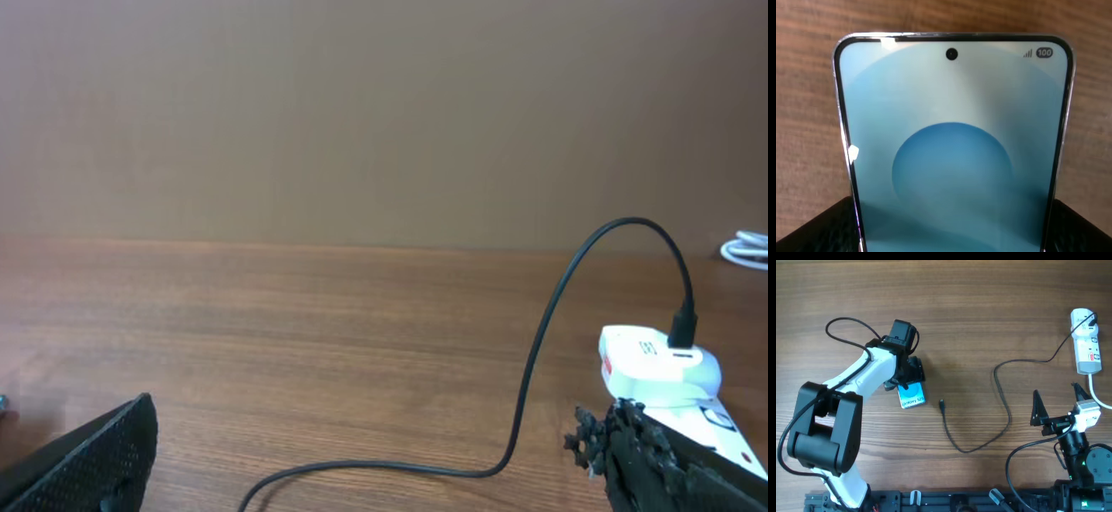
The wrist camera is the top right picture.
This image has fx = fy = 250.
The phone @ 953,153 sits 7.9 cm from the camera.
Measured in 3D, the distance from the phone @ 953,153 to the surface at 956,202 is 1.9 cm.
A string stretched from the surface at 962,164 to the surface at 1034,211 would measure 3.1 cm.
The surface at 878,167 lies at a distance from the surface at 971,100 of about 3.6 cm.
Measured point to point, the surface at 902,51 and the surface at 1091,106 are 7.1 cm apart.
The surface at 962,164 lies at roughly 8.0 cm from the camera.
